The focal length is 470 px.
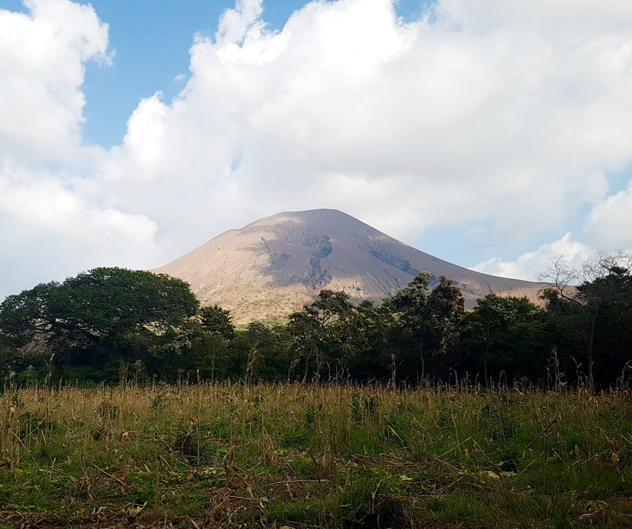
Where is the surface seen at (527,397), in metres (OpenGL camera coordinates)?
(3.81, -2.39, -8.41)

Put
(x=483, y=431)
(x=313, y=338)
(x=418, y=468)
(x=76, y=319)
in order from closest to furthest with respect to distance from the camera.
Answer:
(x=418, y=468) < (x=483, y=431) < (x=313, y=338) < (x=76, y=319)

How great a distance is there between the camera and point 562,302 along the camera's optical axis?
21.6 m

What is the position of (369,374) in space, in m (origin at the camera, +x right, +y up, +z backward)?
(2.66, -5.44, -23.12)

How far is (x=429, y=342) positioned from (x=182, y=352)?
14.3 m

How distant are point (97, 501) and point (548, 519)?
389 centimetres

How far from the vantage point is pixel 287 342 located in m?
31.5

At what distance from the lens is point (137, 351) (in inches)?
1211

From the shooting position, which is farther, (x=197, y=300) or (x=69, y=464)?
(x=197, y=300)

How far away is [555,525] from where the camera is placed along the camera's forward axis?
126 inches

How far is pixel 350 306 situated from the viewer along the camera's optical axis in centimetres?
2747

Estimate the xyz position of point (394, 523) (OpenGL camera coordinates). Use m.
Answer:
(0.59, -1.93, -3.49)

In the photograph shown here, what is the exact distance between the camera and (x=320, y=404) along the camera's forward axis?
5.84 meters

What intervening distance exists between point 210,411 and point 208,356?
15131 millimetres

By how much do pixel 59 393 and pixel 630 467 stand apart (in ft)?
33.3

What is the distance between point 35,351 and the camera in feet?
105

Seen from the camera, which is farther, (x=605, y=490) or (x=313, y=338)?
(x=313, y=338)

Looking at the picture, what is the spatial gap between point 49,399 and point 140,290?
2835 centimetres

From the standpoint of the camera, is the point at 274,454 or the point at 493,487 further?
the point at 274,454

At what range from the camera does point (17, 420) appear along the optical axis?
662 centimetres

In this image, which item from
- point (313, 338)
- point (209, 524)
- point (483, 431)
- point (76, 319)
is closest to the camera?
point (209, 524)

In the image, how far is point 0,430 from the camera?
5805mm

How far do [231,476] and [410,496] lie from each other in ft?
5.95
